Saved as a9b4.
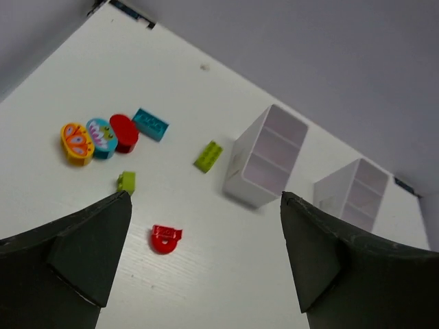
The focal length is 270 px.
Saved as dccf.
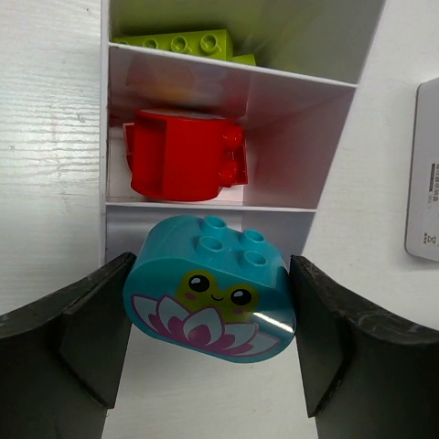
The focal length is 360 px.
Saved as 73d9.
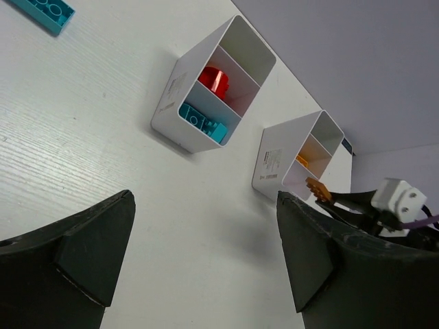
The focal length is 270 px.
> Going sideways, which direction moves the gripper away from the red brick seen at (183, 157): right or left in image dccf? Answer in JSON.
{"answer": "right"}
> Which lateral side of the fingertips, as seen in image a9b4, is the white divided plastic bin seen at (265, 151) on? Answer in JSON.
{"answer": "right"}
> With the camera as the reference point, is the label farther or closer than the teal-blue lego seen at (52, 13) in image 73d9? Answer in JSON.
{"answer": "farther"}
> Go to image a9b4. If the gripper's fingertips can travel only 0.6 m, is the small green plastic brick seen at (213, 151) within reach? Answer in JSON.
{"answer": true}
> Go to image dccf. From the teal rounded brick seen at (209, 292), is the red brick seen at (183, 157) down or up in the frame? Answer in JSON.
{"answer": "up"}
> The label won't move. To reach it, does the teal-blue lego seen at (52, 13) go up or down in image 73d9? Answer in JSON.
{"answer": "down"}
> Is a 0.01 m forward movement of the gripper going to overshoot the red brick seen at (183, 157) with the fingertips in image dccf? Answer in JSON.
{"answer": false}
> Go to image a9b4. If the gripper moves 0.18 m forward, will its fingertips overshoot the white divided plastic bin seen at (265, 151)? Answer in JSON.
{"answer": false}
